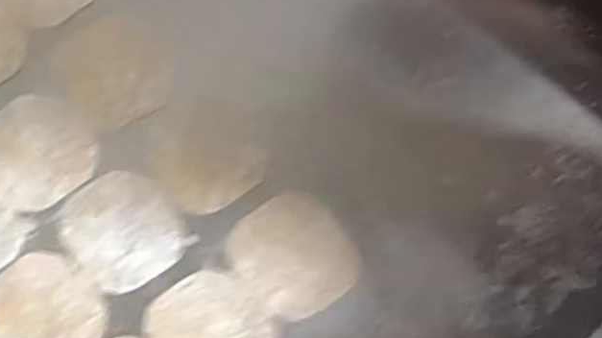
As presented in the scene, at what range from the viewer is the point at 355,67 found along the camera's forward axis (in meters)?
0.556

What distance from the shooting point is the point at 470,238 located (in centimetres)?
52.6

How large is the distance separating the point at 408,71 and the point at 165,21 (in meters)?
0.187

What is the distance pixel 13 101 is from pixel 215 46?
0.155 meters

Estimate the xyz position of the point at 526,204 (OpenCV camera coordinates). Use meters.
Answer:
(0.158, 0.024, 0.529)

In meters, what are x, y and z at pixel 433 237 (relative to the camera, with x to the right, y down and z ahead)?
(0.092, 0.048, 0.527)

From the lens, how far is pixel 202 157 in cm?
53.7

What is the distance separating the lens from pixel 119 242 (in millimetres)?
529

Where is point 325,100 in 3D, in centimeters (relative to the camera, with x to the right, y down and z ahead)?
(1.7, -5.0, 54.6)

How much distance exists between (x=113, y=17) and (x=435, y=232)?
0.286 m

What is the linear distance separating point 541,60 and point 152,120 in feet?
0.949

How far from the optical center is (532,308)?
0.516 meters

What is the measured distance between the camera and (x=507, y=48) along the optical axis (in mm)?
557

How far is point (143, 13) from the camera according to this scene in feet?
1.856

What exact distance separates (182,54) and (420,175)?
0.643 feet

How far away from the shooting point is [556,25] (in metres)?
0.556

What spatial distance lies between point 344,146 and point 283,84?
0.064 meters

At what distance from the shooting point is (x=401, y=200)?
0.532 metres
